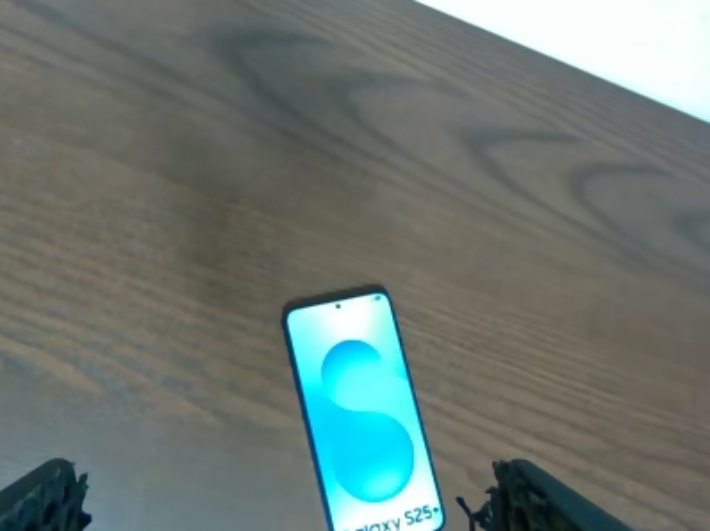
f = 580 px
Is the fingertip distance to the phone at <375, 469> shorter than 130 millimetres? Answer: no
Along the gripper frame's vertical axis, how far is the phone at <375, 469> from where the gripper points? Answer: down by 187 millimetres
